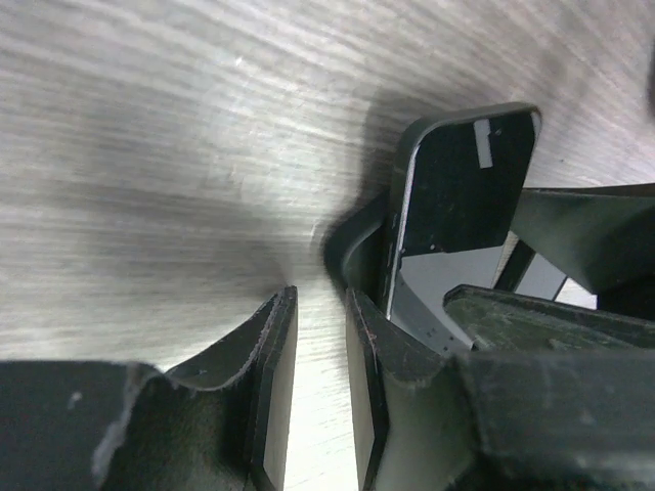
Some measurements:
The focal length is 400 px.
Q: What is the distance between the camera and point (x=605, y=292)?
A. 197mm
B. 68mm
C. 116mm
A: A.
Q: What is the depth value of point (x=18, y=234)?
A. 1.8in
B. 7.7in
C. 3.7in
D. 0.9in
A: C.
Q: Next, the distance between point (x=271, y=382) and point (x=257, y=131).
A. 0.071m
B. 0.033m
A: A.
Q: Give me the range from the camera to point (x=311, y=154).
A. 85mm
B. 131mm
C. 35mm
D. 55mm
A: B.
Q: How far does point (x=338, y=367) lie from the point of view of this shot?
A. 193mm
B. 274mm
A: A.
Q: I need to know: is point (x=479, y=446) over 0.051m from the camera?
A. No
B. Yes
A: A.
